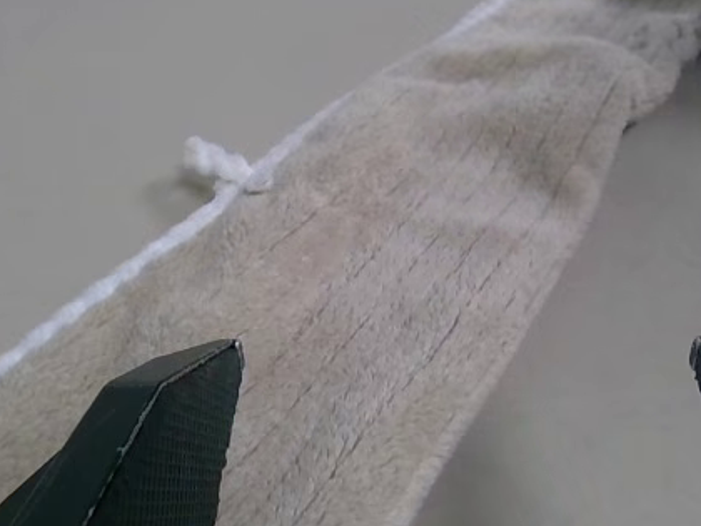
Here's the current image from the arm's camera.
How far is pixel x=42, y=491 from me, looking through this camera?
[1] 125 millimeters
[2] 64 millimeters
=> 2
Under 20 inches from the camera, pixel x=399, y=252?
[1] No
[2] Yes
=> 2
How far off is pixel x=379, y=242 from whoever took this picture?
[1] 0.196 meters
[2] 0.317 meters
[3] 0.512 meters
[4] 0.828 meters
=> 1
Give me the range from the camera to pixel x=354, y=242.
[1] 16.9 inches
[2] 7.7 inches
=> 2
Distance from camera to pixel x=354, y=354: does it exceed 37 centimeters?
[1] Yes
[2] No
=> 2
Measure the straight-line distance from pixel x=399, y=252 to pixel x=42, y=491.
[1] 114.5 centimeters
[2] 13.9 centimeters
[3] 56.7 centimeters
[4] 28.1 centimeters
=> 2
